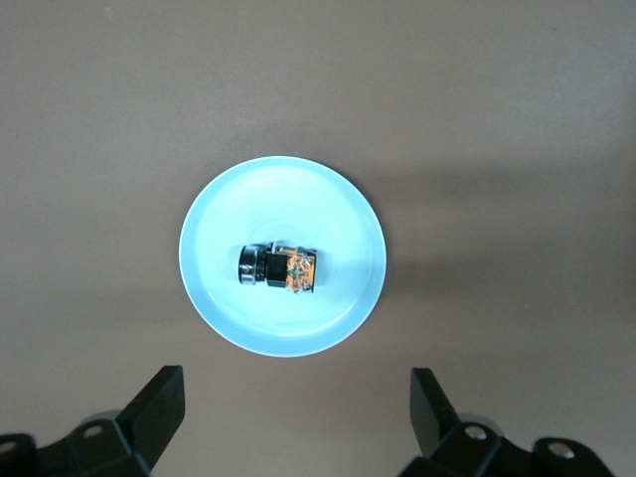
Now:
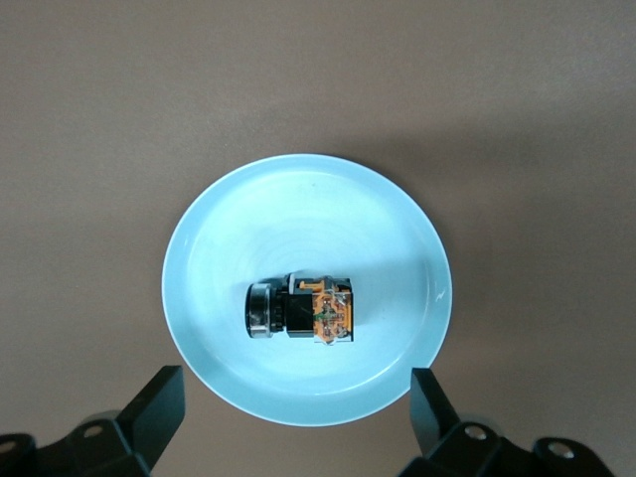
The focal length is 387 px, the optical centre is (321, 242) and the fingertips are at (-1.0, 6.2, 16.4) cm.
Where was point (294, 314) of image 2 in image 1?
[273, 268]
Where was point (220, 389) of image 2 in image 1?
[214, 321]
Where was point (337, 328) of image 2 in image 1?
[302, 282]
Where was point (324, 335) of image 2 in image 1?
[293, 286]
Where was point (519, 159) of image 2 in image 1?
[446, 186]
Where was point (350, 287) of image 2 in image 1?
[315, 255]
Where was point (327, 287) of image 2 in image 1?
[299, 252]
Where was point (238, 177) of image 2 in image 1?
[245, 167]
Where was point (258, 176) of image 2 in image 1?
[259, 169]
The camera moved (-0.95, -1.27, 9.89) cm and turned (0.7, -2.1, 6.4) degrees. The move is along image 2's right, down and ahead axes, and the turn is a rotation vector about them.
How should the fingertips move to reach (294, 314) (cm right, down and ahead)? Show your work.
In image 1: (273, 268)
Lens distortion: small
Without the rotation = (273, 268) rotated by (-0.7, 2.1, -6.4) degrees = (291, 277)
Parallax in y = 277 − 314 = -37 px
Pixels from centre = 277 − 242 = 35 px
Depth = (focal length × move down − pixels from centre × move ahead) / parallax = (387 × (-1.27) − 35 × 9.89) / (-37) = (-491.49 − 346.15) / (-37) = -837.64 / (-37) = 22.6 cm
Right of the camera = (x − centre x) × depth / focal length = (294 − 321) × 22.6 / 387 = -1.6 cm
Down from the camera = (y − centre y) × depth / focal length = (314 − 242) × 22.6 / 387 = 4.2 cm
From the fingertips = (right, down, depth) − fingertips = (-1.6, 4.2, 22.6) − (-1.0, 6.2, 16.4) = (-0.6, -2.0, 6.2) cm
Between the fingers? no
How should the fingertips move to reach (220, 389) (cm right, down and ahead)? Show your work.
In image 1: (214, 321)
Lens distortion: small
Without the rotation = (214, 321) rotated by (-0.7, 2.1, -6.4) degrees = (238, 336)
Parallax in y = 336 − 389 = -53 px
Pixels from centre = 336 − 242 = 94 px
Depth = (focal length × move down − pixels from centre × move ahead) / parallax = (387 × (-1.27) − 94 × 9.89) / (-53) = (-491.49 − 929.66) / (-53) = -1421.15 / (-53) = 26.8 cm
Right of the camera = (x − centre x) × depth / focal length = (220 − 321) × 26.8 / 387 = -7.0 cm
Down from the camera = (y − centre y) × depth / focal length = (389 − 242) × 26.8 / 387 = 10.2 cm
From the fingertips = (right, down, depth) − fingertips = (-7.0, 10.2, 26.8) − (-1.0, 6.2, 16.4) = (-6.0, 4.0, 10.4) cm
Between the fingers? no
